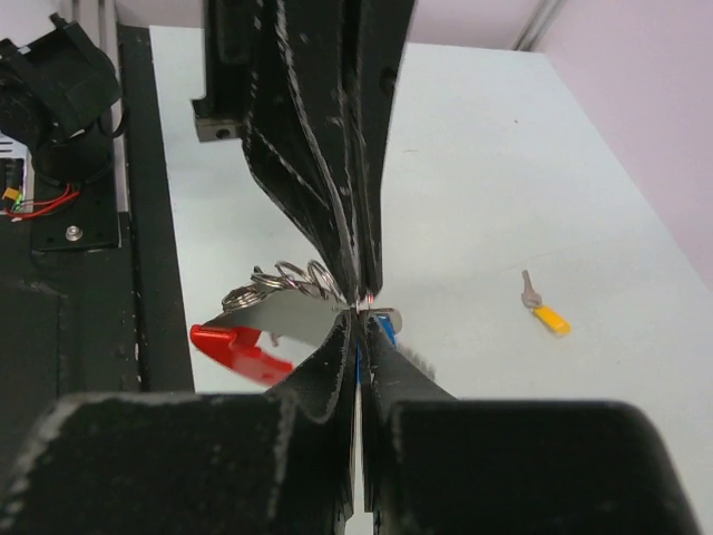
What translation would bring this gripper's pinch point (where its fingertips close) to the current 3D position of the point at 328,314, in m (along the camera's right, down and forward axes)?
(-0.013, 0.003, 0.039)

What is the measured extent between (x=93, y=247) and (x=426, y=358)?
0.339 metres

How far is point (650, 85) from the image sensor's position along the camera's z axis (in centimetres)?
65.7

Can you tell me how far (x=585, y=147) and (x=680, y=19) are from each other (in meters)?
0.200

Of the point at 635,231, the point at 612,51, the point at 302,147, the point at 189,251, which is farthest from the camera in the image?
the point at 612,51

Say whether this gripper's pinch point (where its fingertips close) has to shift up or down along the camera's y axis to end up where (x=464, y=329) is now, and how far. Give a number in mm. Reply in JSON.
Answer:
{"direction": "down", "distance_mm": 48}

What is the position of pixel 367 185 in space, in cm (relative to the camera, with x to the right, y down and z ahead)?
(0.2, -3.2, 16.4)

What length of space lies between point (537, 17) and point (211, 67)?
829 millimetres

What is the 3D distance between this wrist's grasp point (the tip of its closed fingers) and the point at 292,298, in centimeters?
4.5

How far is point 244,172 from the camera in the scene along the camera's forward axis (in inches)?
19.80

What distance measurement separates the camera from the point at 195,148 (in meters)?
0.503

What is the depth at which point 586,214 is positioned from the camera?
2.046 ft

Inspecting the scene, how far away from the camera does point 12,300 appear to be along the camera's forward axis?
0.365 meters

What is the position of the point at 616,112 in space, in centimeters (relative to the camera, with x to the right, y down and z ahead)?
(42.1, -26.1, 71.2)

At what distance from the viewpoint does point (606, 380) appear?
0.488 m

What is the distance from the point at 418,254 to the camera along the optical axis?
0.508 metres

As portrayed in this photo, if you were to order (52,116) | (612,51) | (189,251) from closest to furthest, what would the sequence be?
1. (52,116)
2. (189,251)
3. (612,51)

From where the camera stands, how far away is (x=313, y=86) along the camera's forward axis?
0.145 m

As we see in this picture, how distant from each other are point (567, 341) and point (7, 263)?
57.0 cm

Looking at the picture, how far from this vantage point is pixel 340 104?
0.151m

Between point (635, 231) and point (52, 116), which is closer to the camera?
point (52, 116)

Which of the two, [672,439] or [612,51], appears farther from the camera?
[612,51]

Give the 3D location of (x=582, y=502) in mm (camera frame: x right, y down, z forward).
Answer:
(15, 16, 30)

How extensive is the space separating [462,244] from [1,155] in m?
0.503

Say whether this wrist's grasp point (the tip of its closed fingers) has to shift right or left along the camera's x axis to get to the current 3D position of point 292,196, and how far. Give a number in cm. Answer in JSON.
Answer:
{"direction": "left", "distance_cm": 2.9}

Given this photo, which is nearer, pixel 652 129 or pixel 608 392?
pixel 608 392

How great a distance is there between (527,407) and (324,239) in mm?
149
